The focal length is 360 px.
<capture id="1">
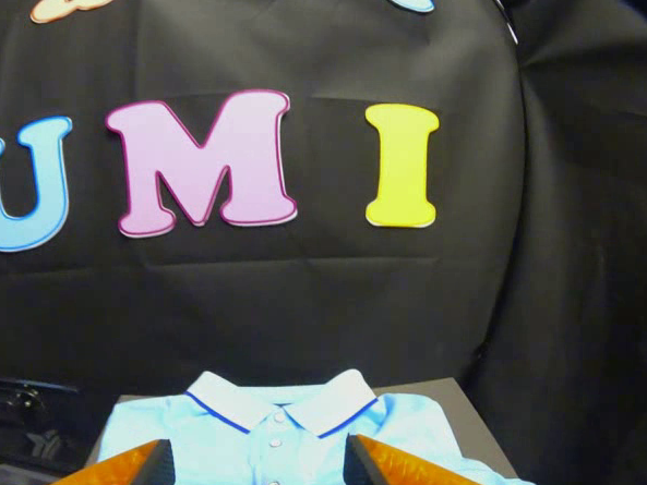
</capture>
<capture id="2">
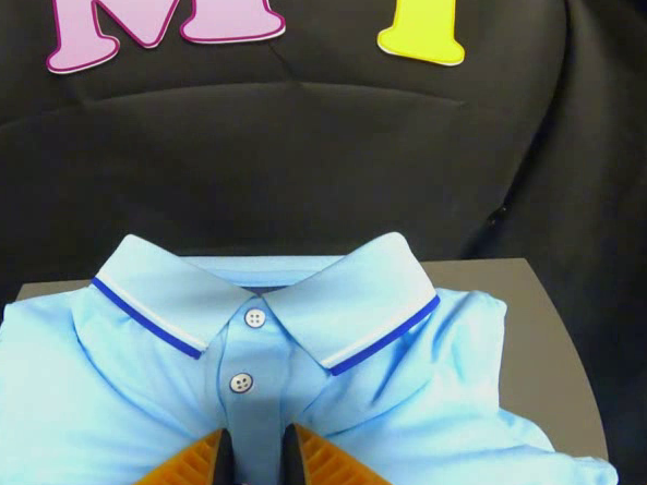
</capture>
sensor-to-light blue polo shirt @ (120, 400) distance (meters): 0.132
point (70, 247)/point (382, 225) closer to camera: point (70, 247)
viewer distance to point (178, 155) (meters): 0.554
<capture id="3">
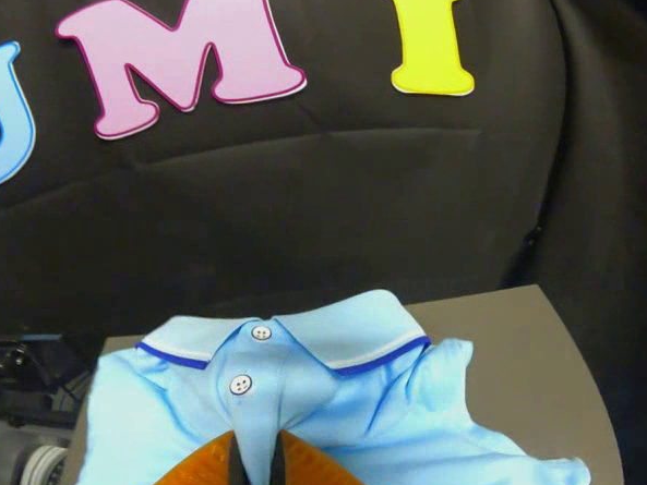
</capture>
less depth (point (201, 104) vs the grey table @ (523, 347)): grey table @ (523, 347)
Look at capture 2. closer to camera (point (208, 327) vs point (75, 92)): point (208, 327)
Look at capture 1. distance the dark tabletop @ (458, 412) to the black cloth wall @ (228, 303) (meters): 0.545
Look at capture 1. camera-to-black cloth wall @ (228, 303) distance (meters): 0.728
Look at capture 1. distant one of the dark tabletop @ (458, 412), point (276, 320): point (276, 320)
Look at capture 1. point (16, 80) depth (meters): 0.486
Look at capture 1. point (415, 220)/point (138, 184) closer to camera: point (138, 184)
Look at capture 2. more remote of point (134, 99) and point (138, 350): point (134, 99)
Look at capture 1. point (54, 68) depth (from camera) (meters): 0.512
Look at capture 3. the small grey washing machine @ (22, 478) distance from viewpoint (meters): 0.335
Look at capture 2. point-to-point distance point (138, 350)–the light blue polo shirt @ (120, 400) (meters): 0.031
